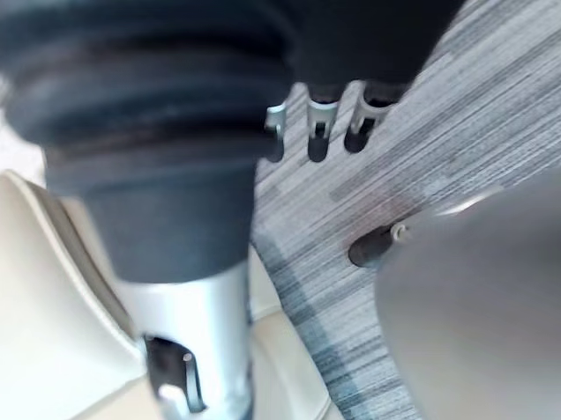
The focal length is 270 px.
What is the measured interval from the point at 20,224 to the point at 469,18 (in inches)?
31.09

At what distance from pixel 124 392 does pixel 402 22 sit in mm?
383

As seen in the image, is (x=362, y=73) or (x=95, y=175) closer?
(x=95, y=175)

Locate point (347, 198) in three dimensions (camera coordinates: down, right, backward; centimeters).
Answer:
(-2.4, 14.4, -57.4)

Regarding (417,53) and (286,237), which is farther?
(286,237)

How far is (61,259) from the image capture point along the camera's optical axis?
10.36 inches

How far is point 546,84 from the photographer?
1.529 feet

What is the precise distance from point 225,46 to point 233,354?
8.3 cm

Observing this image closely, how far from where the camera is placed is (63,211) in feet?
0.965

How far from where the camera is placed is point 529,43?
48.4cm

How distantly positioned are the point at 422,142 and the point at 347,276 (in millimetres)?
305

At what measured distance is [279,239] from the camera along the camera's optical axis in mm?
627

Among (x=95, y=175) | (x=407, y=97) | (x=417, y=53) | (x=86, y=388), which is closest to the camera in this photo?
(x=95, y=175)

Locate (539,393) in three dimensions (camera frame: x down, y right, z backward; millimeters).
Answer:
(75, 106, -105)

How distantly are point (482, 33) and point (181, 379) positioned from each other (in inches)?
28.13

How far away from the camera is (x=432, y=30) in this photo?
6.6 centimetres

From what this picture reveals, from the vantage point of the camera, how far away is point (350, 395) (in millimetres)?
522

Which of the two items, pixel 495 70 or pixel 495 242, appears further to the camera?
pixel 495 70

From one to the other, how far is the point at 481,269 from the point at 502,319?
0.091 ft

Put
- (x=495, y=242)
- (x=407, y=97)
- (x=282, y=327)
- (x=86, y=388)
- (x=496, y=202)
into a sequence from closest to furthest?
(x=495, y=242) < (x=496, y=202) < (x=86, y=388) < (x=282, y=327) < (x=407, y=97)

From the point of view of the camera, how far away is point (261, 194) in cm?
66.1

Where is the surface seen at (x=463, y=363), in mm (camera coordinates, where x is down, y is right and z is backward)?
(79, 94, -136)

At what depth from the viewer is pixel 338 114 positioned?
607 mm
